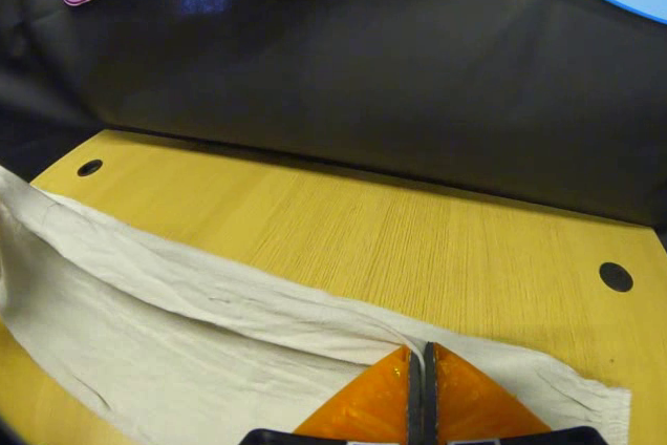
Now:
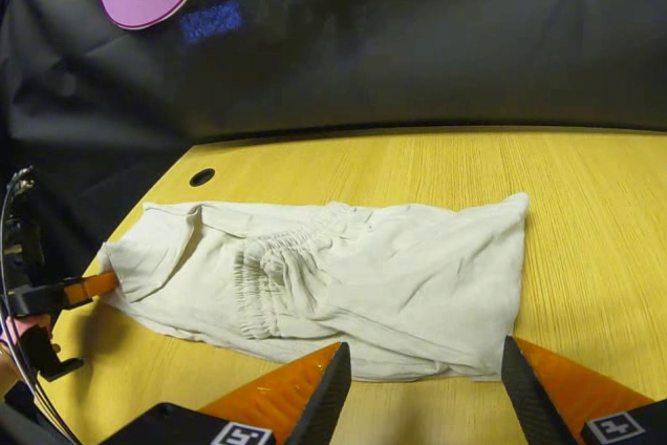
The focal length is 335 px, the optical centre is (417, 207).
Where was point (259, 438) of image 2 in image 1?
on the gripper
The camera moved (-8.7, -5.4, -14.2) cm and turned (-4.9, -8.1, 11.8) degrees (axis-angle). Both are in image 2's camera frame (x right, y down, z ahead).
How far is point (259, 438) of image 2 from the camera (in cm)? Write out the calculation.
In image 1: it moves with the camera, so can't triangulate
Estimated depth ≈ 6.4 cm
